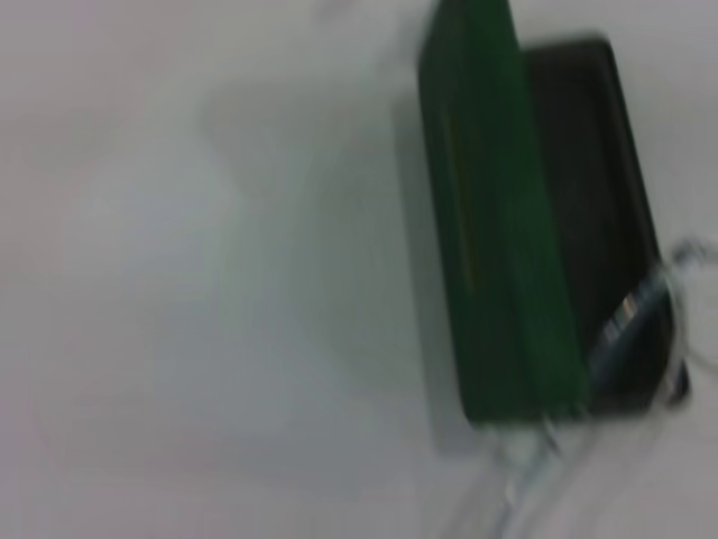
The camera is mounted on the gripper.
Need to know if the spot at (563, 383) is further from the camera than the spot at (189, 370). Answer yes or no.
No

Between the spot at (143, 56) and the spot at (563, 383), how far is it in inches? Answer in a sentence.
The distance of the spot at (563, 383) from the spot at (143, 56) is about 10.1 in.

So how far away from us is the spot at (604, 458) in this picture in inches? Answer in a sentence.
The spot at (604, 458) is at a depth of 9.7 in.

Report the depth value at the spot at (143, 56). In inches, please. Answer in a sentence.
Measured from the camera, the spot at (143, 56) is 13.2 in away.

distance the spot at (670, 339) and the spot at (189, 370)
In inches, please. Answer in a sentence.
The straight-line distance between the spot at (670, 339) and the spot at (189, 370) is 7.3 in.

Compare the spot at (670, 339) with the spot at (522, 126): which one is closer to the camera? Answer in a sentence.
The spot at (670, 339) and the spot at (522, 126) differ in depth, and the closer of them is the spot at (522, 126).

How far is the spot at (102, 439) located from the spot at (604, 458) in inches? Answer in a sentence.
The straight-line distance between the spot at (102, 439) and the spot at (604, 458) is 7.7 in.

